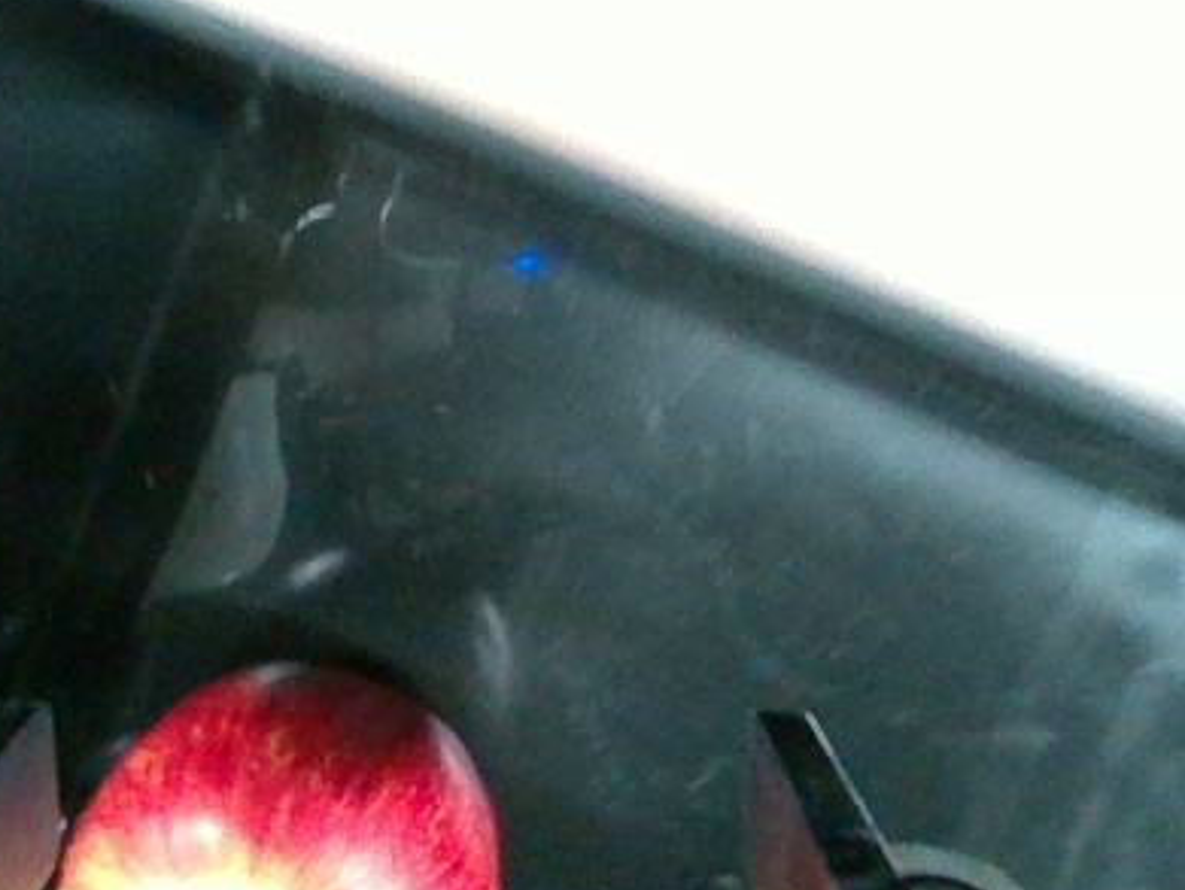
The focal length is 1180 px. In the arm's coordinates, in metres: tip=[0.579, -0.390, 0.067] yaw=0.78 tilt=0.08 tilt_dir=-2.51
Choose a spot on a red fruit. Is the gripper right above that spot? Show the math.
Red fruit: pixel (278, 873)
Going straight down, the gripper lands at: (451, 618)
Gap right in the image: about -0.020 m
Gap up in the image: about -0.018 m
Image right, in the arm's axes = (cos(yaw), sin(yaw)) = (cos(0.78), sin(0.78)) = (0.711, 0.703)
Image up, in the arm's axes = (-sin(yaw), cos(yaw)) = (-0.703, 0.711)
Move = gap right * image right + gap up * image up = -0.020 * (0.711, 0.703) + (-0.018) * (-0.703, 0.711) = (-0.002, -0.027) m
Goal = tip + move = (0.579, -0.390) + (-0.002, -0.027) = (0.577, -0.417) m
Distance to move = sqrt((-0.002)^2 + (-0.027)^2) = 0.027 m
Lined up (within 0.02 m)? 0.027 >= 0.02, so no
